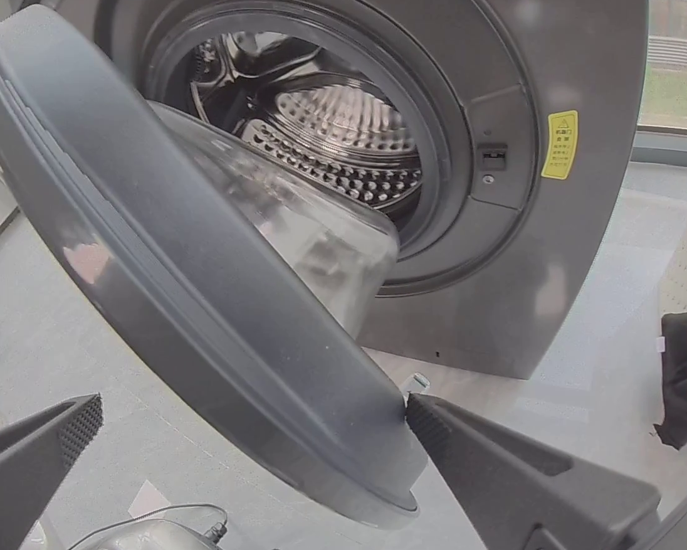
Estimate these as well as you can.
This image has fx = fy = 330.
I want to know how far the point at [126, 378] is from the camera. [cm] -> 77.1cm
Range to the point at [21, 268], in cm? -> 148.4cm
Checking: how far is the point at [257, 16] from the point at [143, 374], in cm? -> 90.0cm
